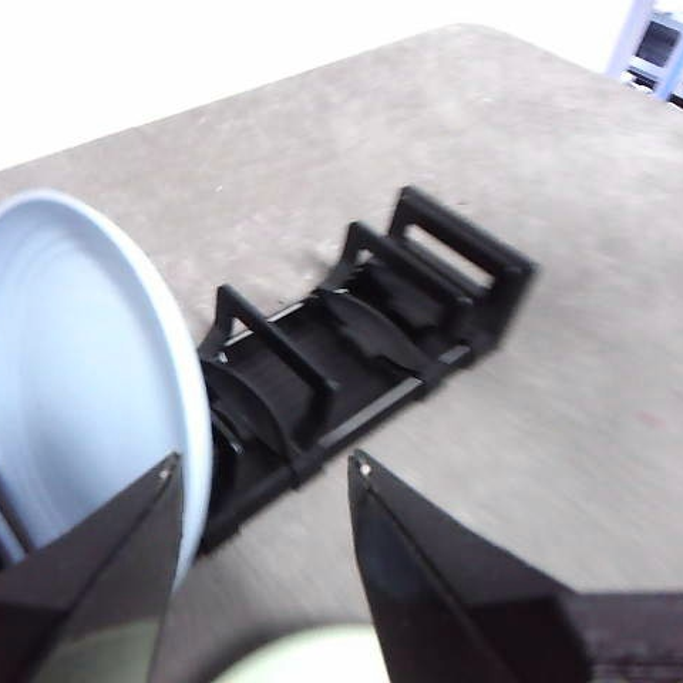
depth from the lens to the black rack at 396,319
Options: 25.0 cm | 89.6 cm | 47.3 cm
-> 47.3 cm
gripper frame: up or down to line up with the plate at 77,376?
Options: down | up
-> down
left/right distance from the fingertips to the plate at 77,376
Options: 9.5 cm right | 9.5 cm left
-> 9.5 cm left
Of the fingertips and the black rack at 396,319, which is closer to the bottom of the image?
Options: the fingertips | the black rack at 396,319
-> the fingertips
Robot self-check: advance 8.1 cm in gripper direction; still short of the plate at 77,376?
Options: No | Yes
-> Yes
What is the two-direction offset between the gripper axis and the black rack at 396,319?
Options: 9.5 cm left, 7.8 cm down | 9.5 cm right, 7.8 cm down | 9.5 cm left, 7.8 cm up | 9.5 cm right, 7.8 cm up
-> 9.5 cm right, 7.8 cm down
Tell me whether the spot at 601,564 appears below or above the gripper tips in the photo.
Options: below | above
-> below
